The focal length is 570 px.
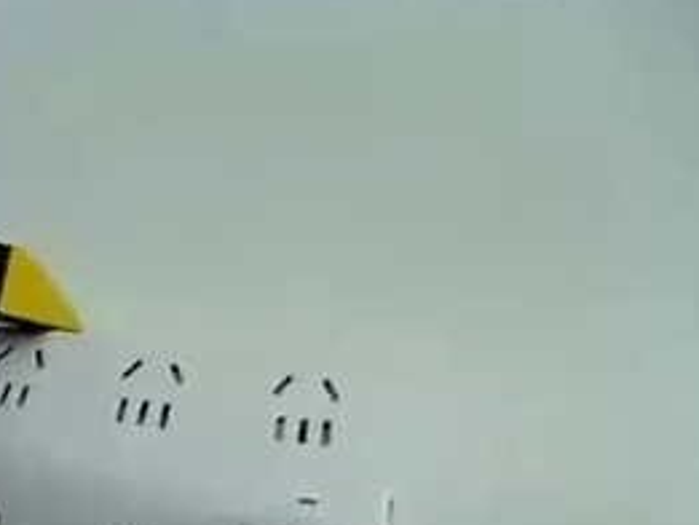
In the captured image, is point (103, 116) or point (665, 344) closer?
point (665, 344)

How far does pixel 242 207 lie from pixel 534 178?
0.416 ft

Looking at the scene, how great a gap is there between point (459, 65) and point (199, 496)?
0.234m

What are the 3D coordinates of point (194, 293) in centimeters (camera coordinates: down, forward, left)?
(1.0, 19.5, 5.5)

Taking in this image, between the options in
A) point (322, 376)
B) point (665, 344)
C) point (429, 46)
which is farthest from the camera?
point (429, 46)

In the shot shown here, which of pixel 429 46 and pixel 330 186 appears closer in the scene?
pixel 330 186

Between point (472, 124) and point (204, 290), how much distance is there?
143 mm

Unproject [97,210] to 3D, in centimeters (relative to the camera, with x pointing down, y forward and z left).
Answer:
(-2.3, 20.9, 9.9)

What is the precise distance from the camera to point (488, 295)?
20.7 cm

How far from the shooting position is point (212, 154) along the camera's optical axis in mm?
228

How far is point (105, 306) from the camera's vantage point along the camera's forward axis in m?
0.189

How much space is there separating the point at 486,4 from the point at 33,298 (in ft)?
0.965

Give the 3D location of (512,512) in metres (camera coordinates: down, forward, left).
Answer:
(0.079, 0.167, -0.056)

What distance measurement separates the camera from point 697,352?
207 mm

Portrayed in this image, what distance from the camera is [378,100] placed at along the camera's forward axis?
254mm

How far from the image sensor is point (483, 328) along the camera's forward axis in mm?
200

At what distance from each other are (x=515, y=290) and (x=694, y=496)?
10.9 centimetres

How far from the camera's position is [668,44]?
330 millimetres

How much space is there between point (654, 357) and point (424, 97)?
152mm

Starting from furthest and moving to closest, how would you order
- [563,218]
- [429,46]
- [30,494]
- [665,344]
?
[429,46]
[563,218]
[665,344]
[30,494]

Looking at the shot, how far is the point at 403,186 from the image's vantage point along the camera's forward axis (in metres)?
0.229

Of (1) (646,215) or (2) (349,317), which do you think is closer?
(2) (349,317)

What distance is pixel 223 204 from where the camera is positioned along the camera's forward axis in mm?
216
